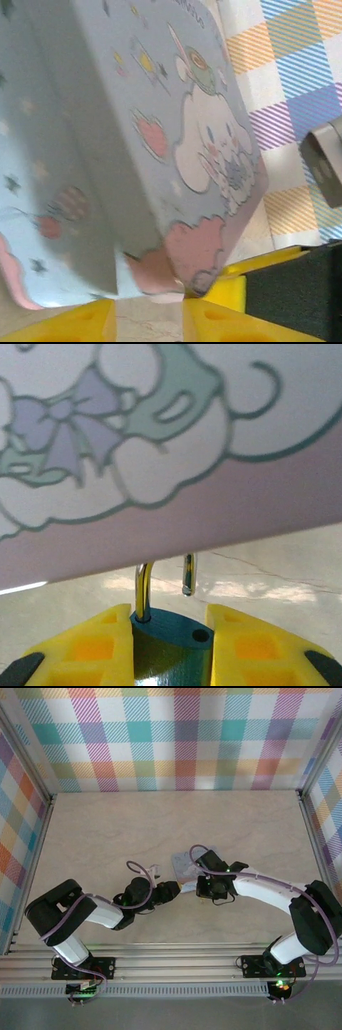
Input: In gripper-forward terms, how far away is the pale blue box @ <159, 138> from the tips?
Output: Around 2.7 centimetres to go.
Input: Camera frame question: should the TCP go up or down to point at the pale blue box @ <159, 138>?
Output: The gripper should go up.
Input: teleop check: sideways distance from claw to the pale blue box @ <159, 138>?
Output: Looks like 0.3 centimetres right.
